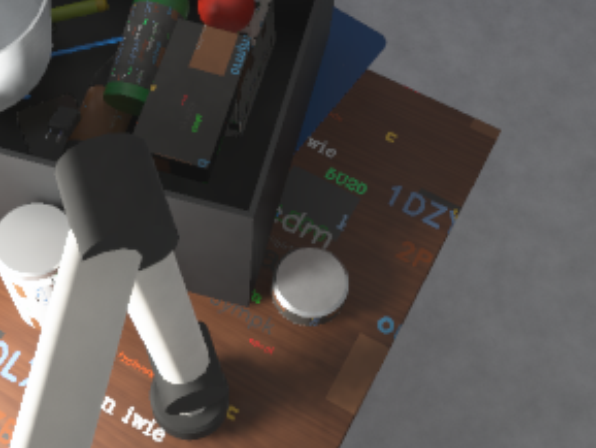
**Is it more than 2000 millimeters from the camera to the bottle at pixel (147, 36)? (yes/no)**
No

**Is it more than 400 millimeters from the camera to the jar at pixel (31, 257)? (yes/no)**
Yes

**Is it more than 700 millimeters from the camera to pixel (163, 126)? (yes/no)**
Yes

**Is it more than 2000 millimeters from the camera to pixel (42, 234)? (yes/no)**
No

